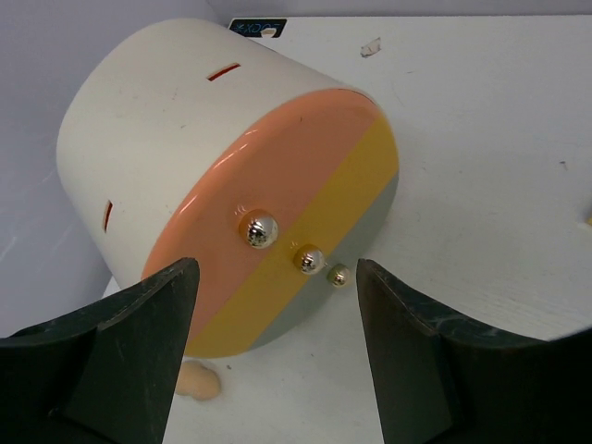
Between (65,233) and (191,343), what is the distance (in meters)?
0.365

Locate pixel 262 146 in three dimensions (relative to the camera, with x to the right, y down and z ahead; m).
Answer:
(-0.014, -0.041, 0.188)

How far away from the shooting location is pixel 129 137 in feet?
0.730

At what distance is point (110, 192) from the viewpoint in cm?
23.0

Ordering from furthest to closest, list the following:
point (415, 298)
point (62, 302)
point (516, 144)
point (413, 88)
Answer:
point (62, 302)
point (413, 88)
point (516, 144)
point (415, 298)

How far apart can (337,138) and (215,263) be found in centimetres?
10.6

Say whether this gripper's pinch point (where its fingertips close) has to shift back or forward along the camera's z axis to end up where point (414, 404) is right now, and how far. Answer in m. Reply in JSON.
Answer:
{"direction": "back", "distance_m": 0.070}

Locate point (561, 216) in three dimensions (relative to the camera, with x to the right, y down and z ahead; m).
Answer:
(0.251, -0.008, 0.330)

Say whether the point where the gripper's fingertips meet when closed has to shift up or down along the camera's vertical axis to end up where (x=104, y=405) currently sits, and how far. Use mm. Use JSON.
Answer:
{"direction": "down", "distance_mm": 22}

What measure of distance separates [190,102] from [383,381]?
176 millimetres

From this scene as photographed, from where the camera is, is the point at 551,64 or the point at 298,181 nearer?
the point at 298,181

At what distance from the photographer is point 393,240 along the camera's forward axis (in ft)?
1.274

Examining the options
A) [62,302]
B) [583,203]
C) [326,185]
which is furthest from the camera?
[62,302]

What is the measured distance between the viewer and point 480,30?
41.6cm

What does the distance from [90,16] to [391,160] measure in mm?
433

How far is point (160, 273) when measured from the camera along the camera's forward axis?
123 mm

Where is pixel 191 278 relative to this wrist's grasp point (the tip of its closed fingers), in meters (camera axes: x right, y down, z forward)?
(-0.033, 0.004, -0.006)

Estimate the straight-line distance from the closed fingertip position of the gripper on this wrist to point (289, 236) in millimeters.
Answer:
101

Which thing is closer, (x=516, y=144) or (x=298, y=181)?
(x=298, y=181)

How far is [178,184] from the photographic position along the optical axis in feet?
0.623

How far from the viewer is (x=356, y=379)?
0.364m

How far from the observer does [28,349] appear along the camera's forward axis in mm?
55

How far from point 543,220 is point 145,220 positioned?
34.4 centimetres

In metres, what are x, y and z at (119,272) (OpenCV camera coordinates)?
(-0.111, 0.031, 0.237)

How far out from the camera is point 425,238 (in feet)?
1.231

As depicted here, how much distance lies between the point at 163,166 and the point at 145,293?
11.4cm
